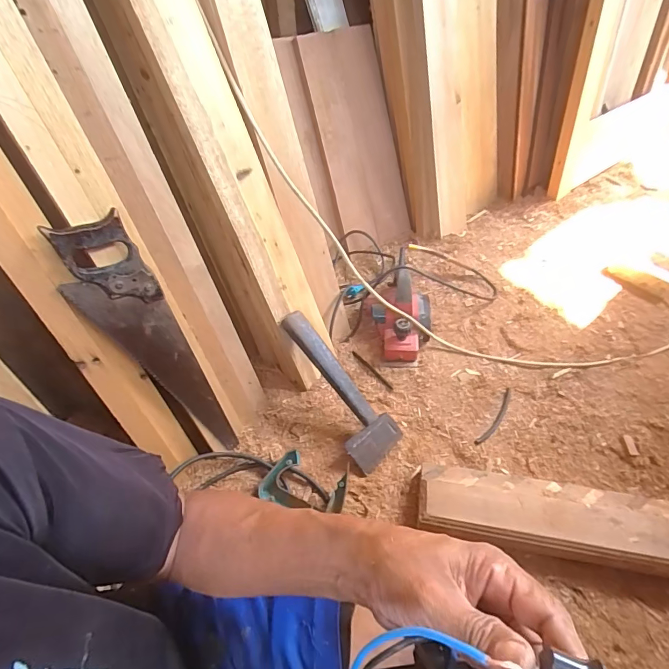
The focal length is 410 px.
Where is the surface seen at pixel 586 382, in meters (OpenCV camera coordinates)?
(0.578, 0.109, 0.950)

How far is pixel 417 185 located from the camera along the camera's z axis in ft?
4.461

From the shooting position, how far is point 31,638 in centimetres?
23.6

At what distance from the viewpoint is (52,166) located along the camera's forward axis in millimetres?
502

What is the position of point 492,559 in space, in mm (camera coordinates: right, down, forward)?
(98, 139, 258)

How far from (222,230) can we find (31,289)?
1.116 ft

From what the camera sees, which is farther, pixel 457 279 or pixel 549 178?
pixel 549 178

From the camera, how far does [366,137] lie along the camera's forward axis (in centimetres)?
122.2

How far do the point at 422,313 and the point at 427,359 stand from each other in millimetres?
111

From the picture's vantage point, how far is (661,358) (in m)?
1.001

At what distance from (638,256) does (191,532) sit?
4.748 ft

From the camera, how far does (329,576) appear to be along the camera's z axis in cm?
30.8

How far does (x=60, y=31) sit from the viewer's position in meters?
0.453

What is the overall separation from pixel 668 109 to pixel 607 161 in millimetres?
235

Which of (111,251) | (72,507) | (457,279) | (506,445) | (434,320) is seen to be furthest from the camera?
(457,279)

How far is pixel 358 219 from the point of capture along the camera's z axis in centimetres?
122.0

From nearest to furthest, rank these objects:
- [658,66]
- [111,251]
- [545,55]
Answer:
[111,251] < [545,55] < [658,66]

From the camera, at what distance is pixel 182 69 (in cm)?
61.7

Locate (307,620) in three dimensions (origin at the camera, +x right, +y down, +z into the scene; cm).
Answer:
(-2.5, 26.5, 38.4)

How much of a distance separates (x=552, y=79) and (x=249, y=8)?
1150 millimetres

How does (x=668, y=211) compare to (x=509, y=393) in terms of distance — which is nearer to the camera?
(x=509, y=393)

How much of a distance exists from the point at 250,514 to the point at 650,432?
2.915ft
